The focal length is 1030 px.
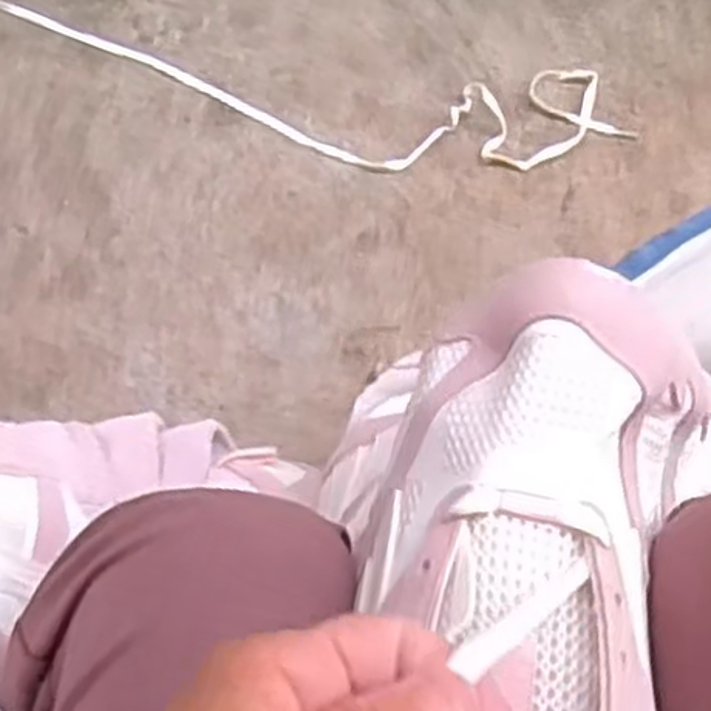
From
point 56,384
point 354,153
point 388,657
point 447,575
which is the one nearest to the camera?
point 388,657

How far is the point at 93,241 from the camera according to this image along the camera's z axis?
86.9 centimetres

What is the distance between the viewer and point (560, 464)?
32.3 cm

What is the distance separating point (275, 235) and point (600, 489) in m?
0.588

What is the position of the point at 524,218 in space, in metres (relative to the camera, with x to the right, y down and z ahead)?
(0.144, -0.117, 0.871)

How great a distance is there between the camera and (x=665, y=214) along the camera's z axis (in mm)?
874

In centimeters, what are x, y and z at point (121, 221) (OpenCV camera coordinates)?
(-20.1, -11.5, 87.8)

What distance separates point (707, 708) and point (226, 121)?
727 millimetres

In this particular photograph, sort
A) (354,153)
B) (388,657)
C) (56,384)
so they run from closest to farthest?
(388,657) → (56,384) → (354,153)

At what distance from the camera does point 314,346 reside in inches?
32.88

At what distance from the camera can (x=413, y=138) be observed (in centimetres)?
90.7

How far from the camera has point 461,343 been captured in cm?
36.9

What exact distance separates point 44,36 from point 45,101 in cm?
8.0

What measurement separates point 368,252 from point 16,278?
0.296m

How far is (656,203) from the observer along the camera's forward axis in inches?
34.50

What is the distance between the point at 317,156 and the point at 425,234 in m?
0.123

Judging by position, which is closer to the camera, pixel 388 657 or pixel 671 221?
pixel 388 657

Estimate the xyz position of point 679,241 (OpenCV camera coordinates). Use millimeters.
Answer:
(273, -96, 864)

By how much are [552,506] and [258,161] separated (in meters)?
0.647

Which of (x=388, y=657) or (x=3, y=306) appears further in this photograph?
(x=3, y=306)

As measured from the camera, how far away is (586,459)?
0.323 m

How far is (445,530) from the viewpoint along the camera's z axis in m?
0.316

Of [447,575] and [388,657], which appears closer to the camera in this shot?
[388,657]
